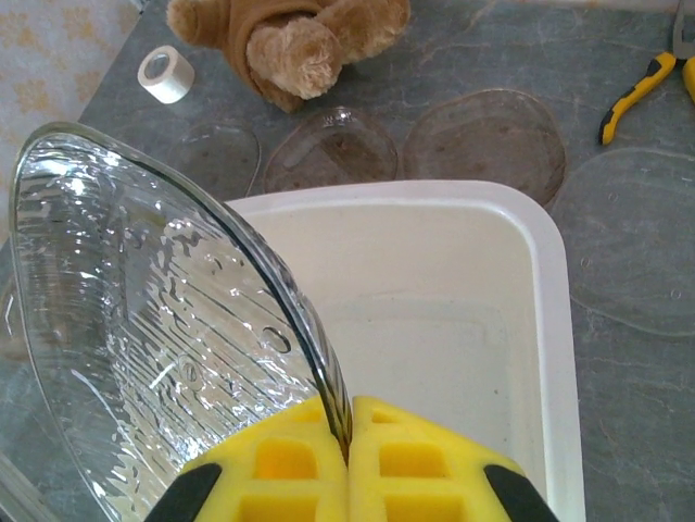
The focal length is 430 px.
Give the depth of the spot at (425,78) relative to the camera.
46.2 cm

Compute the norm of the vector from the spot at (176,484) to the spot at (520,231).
18.7 cm

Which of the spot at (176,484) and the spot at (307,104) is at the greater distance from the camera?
the spot at (307,104)

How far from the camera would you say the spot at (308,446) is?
7.0 cm

